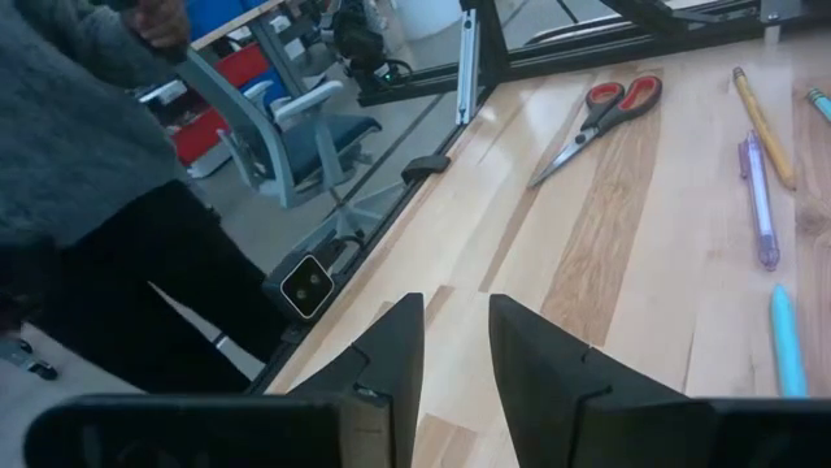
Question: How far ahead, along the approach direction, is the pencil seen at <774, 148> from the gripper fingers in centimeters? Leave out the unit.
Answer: 21.8

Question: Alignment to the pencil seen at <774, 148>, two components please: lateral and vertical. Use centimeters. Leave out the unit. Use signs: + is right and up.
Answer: [+25.6, +0.7]

